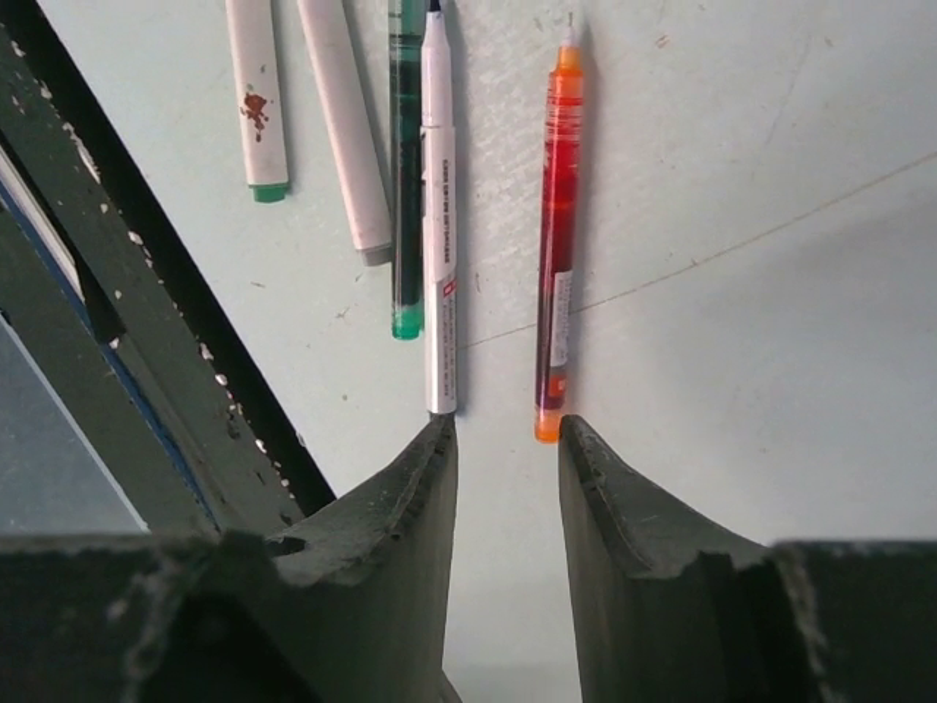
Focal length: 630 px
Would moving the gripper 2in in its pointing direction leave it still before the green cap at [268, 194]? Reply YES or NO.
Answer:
YES
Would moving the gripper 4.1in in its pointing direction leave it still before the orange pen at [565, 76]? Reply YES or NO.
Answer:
NO
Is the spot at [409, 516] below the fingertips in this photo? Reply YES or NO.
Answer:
YES.
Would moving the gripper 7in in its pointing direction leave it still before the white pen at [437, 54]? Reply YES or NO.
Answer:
NO
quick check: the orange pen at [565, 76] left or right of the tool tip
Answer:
Confirmed: right.
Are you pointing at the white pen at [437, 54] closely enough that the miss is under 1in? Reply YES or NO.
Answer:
NO
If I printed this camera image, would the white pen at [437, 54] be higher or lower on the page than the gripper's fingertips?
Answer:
In the camera image, the white pen at [437, 54] appears higher than the gripper's fingertips.
